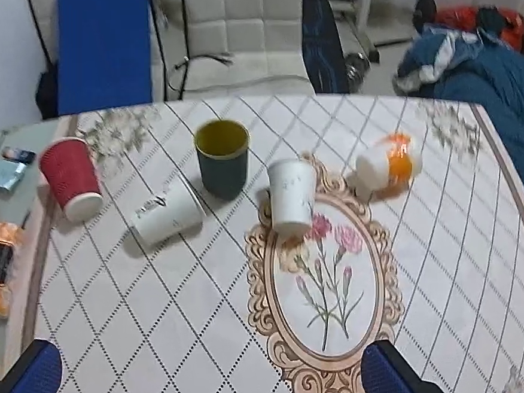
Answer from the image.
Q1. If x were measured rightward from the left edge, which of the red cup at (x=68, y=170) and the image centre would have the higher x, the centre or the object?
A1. The centre

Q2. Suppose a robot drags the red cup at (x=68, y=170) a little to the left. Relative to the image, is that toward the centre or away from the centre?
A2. Away from the centre

